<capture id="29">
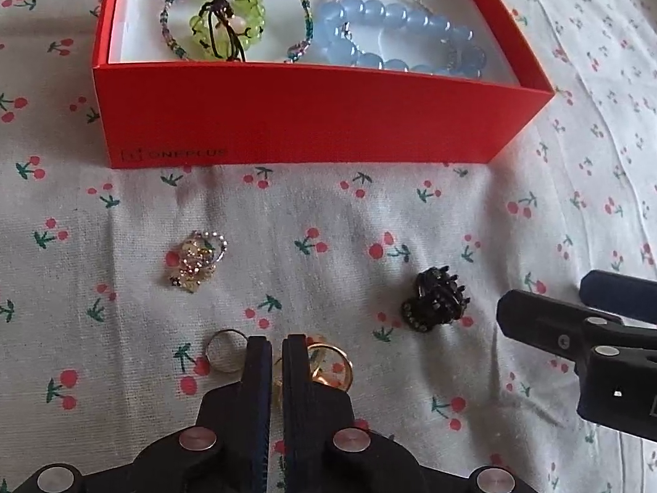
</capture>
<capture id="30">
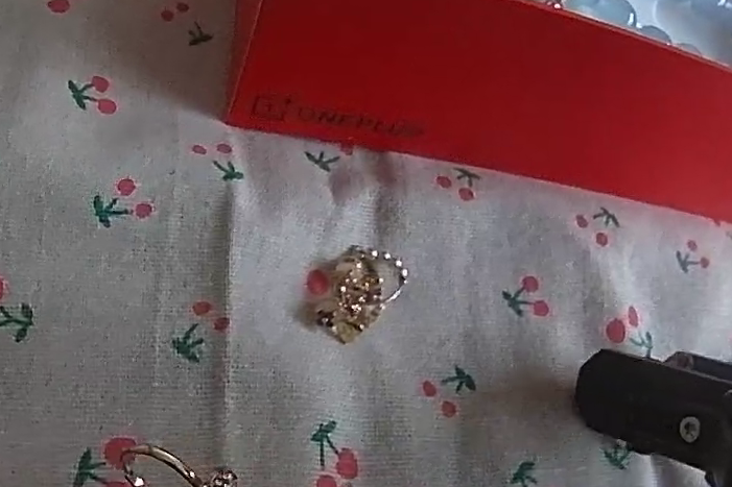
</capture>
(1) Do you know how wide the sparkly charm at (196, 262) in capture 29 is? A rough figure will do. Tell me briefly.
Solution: About 16 millimetres across.
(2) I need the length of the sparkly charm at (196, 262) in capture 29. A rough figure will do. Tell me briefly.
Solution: Best guess, 24 millimetres.
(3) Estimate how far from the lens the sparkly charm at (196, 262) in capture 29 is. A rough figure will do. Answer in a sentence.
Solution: The depth is 161 millimetres.
